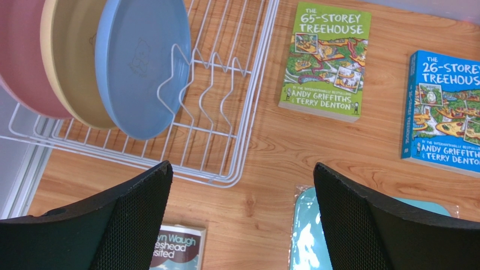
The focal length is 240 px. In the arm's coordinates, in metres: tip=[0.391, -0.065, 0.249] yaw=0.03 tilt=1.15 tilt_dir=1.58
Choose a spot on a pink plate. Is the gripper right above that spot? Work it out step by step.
Pink plate: pixel (24, 81)
Spot straight below the gripper: (236, 190)
Gap right in the image ≈ -0.229 m
Gap up in the image ≈ 0.102 m
Image right, in the arm's axes = (cos(yaw), sin(yaw)) = (cos(0.03), sin(0.03)) = (1.000, 0.030)
Image up, in the arm's axes = (-sin(yaw), cos(yaw)) = (-0.030, 1.000)
Move = gap right · image right + gap up · image up = -0.229 · (1.000, 0.030) + 0.102 · (-0.030, 1.000) = (-0.232, 0.095) m
Target = tip + move = (0.391, -0.065) + (-0.232, 0.095) = (0.159, 0.030) m
Distance to move = √((-0.232)² + 0.095²) = 0.251 m
Lined up (within 0.02 m)? 0.251 ≥ 0.02, so no
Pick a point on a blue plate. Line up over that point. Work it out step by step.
Blue plate: pixel (144, 24)
Spot straight below the gripper: (236, 190)
Gap right in the image ≈ -0.106 m
Gap up in the image ≈ 0.166 m
Image right, in the arm's axes = (cos(yaw), sin(yaw)) = (cos(0.03), sin(0.03)) = (1.000, 0.030)
Image up, in the arm's axes = (-sin(yaw), cos(yaw)) = (-0.030, 1.000)
Move = gap right · image right + gap up · image up = -0.106 · (1.000, 0.030) + 0.166 · (-0.030, 1.000) = (-0.111, 0.163) m
Target = tip + move = (0.391, -0.065) + (-0.111, 0.163) = (0.280, 0.098) m
Distance to move = √((-0.111)² + 0.163²) = 0.197 m
Lined up already (within 0.02 m)? 0.197 ≥ 0.02, so no
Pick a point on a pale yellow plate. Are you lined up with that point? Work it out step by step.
Pale yellow plate: pixel (70, 16)
Spot straight below the gripper: (236, 190)
Gap right in the image ≈ -0.169 m
Gap up in the image ≈ 0.156 m
Image right, in the arm's axes = (cos(yaw), sin(yaw)) = (cos(0.03), sin(0.03)) = (1.000, 0.030)
Image up, in the arm's axes = (-sin(yaw), cos(yaw)) = (-0.030, 1.000)
Move = gap right · image right + gap up · image up = -0.169 · (1.000, 0.030) + 0.156 · (-0.030, 1.000) = (-0.174, 0.151) m
Target = tip + move = (0.391, -0.065) + (-0.174, 0.151) = (0.217, 0.086) m
Distance to move = √((-0.174)² + 0.151²) = 0.230 m
Lined up (within 0.02 m)? 0.230 ≥ 0.02, so no
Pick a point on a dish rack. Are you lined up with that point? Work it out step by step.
Dish rack: pixel (204, 141)
Spot straight below the gripper: (236, 190)
Gap right in the image ≈ -0.054 m
Gap up in the image ≈ 0.077 m
Image right, in the arm's axes = (cos(yaw), sin(yaw)) = (cos(0.03), sin(0.03)) = (1.000, 0.030)
Image up, in the arm's axes = (-sin(yaw), cos(yaw)) = (-0.030, 1.000)
Move = gap right · image right + gap up · image up = -0.054 · (1.000, 0.030) + 0.077 · (-0.030, 1.000) = (-0.056, 0.075) m
Target = tip + move = (0.391, -0.065) + (-0.056, 0.075) = (0.335, 0.010) m
Distance to move = √((-0.056)² + 0.075²) = 0.094 m
Lined up (within 0.02 m)? 0.094 ≥ 0.02, so no
